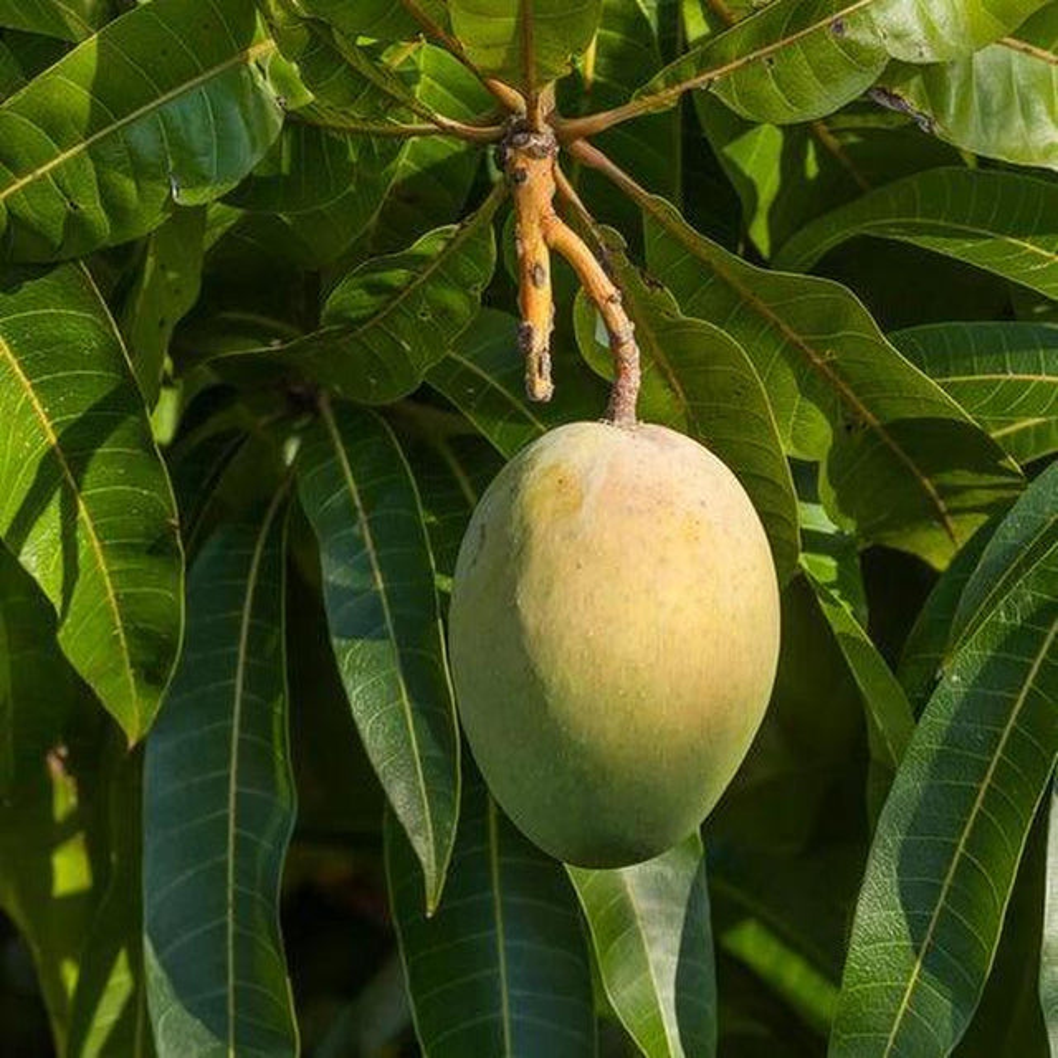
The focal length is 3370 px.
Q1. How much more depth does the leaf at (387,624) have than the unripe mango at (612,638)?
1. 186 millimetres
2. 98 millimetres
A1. 1.

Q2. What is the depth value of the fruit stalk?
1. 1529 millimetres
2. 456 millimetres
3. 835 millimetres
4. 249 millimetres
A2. 3.

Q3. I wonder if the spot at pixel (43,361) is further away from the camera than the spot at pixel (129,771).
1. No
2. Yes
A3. 1.

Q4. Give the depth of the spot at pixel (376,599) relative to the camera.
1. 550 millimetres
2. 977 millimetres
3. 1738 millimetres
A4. 2.

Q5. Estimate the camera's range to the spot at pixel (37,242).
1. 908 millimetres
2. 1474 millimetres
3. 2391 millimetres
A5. 1.

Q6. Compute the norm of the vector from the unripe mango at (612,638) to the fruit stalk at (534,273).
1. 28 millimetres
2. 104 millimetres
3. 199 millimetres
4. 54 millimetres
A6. 2.

